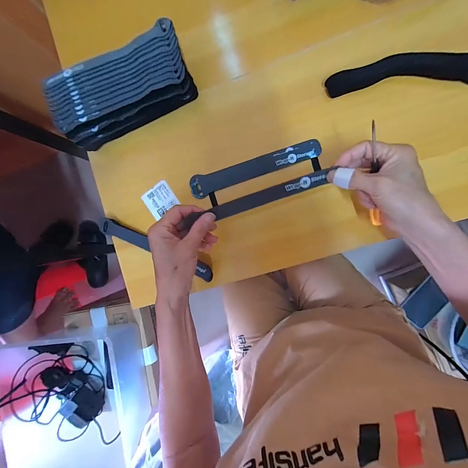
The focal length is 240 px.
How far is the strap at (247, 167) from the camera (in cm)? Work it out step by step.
Edges: (190, 189), (321, 149)
Physical size ≈ 20.8 cm
Size in pixels = √((321 − 190)² + (189 − 149)²) = 137 px
Depth = focal length × physical size / size in pixels = 240 × 20.8 / 137 = 36.4 cm
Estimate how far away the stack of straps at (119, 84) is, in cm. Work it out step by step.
Edges: (53, 123), (182, 55)
Physical size ≈ 21.5 cm
Size in pixels = √((182 − 53)² + (123 − 55)²) = 146 px
Depth = focal length × physical size / size in pixels = 240 × 21.5 / 146 = 35.3 cm
